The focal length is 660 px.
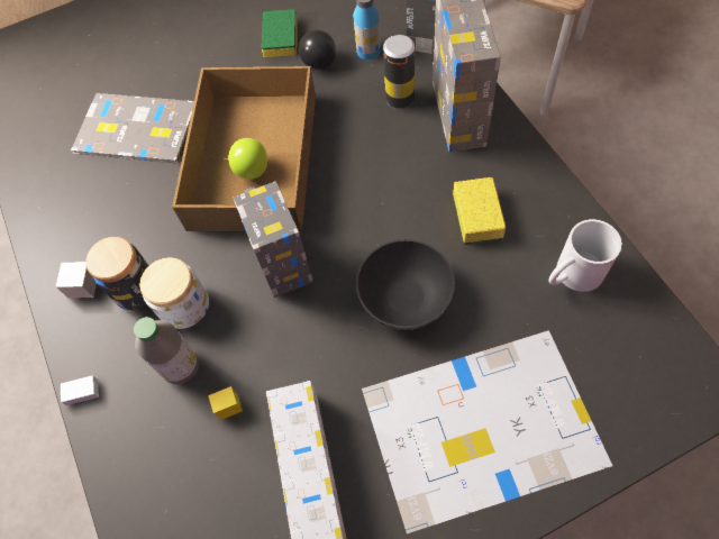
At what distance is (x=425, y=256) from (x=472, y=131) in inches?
9.73

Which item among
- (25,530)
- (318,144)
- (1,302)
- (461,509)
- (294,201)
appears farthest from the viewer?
(1,302)

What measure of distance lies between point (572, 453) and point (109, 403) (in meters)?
0.68

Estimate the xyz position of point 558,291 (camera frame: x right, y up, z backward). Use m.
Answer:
(0.311, -0.034, -1.032)

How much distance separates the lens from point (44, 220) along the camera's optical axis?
1.16 m

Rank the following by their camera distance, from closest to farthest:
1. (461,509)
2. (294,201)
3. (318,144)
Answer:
(461,509) → (294,201) → (318,144)

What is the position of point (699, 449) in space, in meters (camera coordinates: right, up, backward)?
(0.888, -0.471, -1.727)

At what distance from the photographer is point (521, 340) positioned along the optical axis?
99.8 cm

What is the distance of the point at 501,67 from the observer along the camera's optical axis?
2.38 meters

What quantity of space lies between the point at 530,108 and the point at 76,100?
1532 millimetres

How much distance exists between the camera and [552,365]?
3.206 feet

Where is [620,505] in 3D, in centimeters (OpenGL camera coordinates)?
(66.3, -60.0, -167.7)

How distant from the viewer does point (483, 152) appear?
1.16m

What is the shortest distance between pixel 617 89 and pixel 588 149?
0.29 metres

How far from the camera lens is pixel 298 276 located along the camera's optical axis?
1.03 metres

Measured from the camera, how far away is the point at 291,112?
1.23 meters

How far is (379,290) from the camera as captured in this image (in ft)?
3.43

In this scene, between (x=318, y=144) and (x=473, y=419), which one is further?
(x=318, y=144)

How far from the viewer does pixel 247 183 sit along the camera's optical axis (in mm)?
1163

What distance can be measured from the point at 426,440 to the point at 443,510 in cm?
9.6

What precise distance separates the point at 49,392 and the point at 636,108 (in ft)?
6.83
